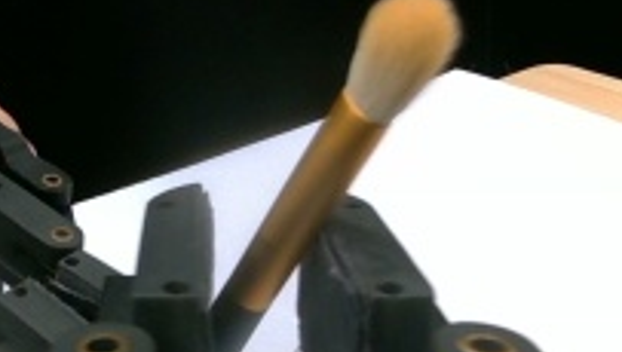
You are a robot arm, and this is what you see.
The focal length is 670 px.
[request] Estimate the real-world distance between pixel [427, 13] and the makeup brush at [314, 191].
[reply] 2.3 cm.
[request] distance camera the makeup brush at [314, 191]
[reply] 7.9 cm.
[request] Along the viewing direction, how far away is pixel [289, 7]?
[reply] 106.9 cm.
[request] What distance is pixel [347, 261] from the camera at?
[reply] 8.1 cm.
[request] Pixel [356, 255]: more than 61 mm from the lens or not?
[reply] Yep.
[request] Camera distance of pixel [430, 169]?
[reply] 46.3 cm.
